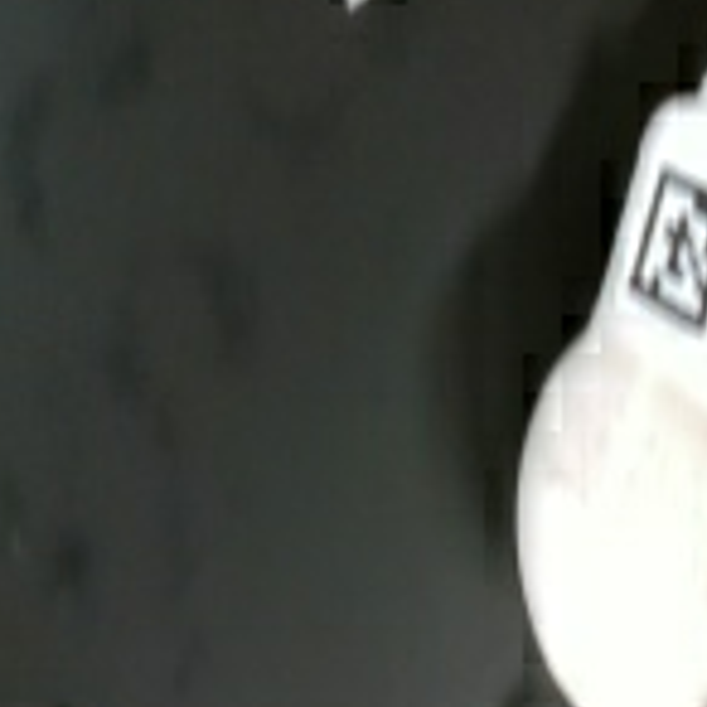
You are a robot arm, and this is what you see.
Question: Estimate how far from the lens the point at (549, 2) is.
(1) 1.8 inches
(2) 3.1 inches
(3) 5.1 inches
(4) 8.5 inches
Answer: (4)

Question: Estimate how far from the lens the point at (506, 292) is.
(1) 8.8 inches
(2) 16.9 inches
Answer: (1)

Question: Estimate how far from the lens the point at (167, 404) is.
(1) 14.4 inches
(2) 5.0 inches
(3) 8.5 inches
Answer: (3)

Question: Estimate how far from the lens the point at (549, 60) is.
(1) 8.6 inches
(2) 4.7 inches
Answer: (1)

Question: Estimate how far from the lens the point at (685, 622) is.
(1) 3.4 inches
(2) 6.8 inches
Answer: (2)

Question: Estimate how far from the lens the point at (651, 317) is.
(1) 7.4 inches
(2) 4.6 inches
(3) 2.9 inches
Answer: (1)

